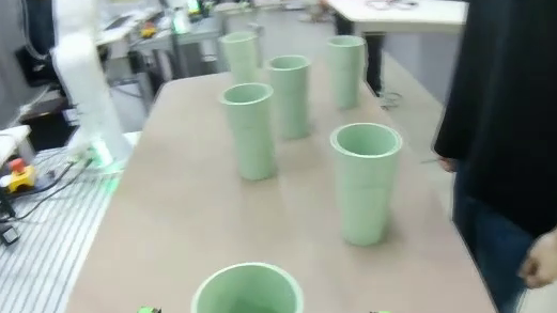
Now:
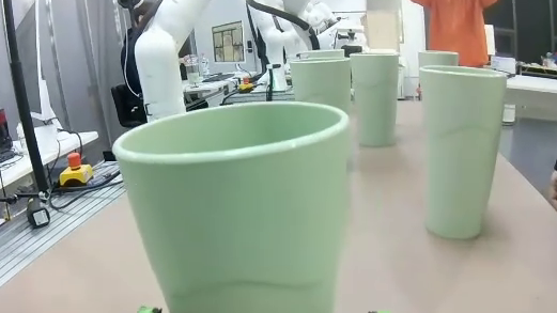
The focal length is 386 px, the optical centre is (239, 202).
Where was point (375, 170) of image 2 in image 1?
[299, 170]
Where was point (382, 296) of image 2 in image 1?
[319, 302]
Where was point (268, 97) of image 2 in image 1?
[174, 40]
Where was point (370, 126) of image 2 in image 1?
[289, 123]
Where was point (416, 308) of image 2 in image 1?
[341, 308]
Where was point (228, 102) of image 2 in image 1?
[134, 50]
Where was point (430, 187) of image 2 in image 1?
[344, 213]
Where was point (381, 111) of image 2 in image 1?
[297, 111]
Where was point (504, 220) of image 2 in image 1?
[400, 219]
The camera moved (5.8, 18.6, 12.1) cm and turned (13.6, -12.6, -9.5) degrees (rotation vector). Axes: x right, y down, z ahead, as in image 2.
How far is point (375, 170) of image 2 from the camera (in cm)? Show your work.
In image 1: (299, 170)
Lens distortion: too large to triangulate
Depth by eye ≈ 55.1 cm
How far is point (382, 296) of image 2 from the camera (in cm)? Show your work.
In image 1: (319, 302)
Lens distortion: too large to triangulate
Depth by eye ≈ 28.8 cm
